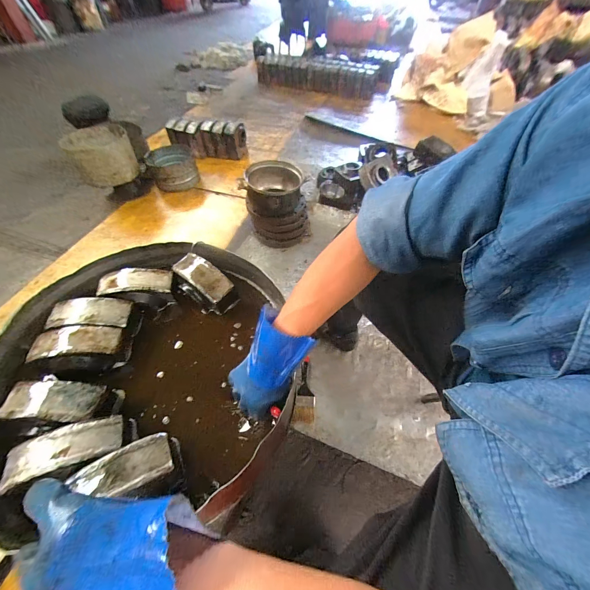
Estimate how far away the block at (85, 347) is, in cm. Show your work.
Edges: (28, 351), (131, 349)
Actual span: about 20.6 cm
Span in pixels = sqrt((131 - 28)^2 + (351 - 349)^2) = 103 px
Focal length: about 260 px
Distance = focal length * actual span / span in pixels = 260 * 20.6 / 103 = 52.0 cm
